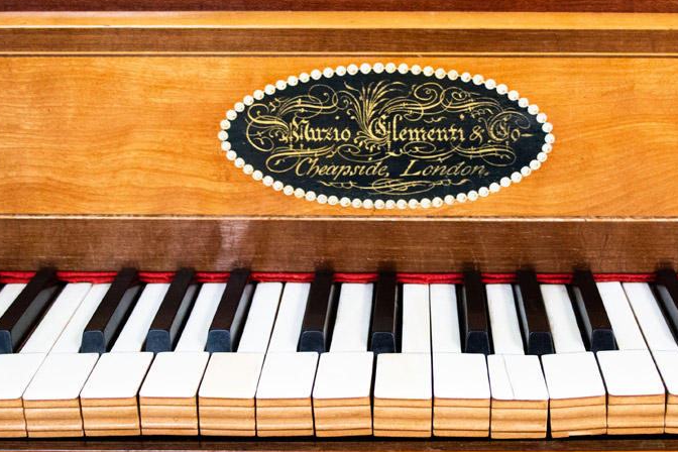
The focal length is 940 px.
Input: Distance, the white key @ [30, 353] to the spot at [537, 34]?
Output: 26.3 centimeters.
Input: depth from camera for the black enamel nameplate @ [386, 135]
Output: 43.8 centimeters.
Input: Give me the range from the camera to the black key @ [24, 312].
Output: 41.7 centimeters.
Input: What's the camera depth reading for the white key @ [30, 353]?
Output: 40.2 centimeters.
